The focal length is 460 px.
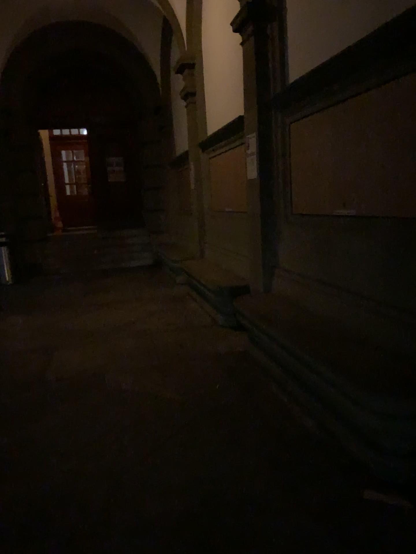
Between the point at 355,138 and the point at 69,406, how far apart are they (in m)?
2.68

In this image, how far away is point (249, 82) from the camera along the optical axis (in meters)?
4.38

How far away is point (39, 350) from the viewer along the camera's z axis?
15.2 feet

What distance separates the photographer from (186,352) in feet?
14.1

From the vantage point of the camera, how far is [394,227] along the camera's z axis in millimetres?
2658

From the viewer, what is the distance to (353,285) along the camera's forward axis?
122 inches

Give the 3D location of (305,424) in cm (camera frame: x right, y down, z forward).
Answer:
(60, 93, 281)

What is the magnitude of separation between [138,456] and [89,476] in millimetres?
291

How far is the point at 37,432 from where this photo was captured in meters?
2.96

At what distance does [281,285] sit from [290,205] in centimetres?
76

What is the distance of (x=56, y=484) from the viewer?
2.39m

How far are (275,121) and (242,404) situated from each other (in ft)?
8.17

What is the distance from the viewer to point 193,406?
10.5ft

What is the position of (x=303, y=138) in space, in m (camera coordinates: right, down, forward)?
(0.77, -1.06, 3.71)

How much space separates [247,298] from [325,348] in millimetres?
1511

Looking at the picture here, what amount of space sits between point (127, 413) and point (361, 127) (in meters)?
2.41

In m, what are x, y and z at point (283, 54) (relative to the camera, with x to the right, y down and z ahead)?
(0.67, -1.90, 4.06)

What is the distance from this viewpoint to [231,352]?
4219mm
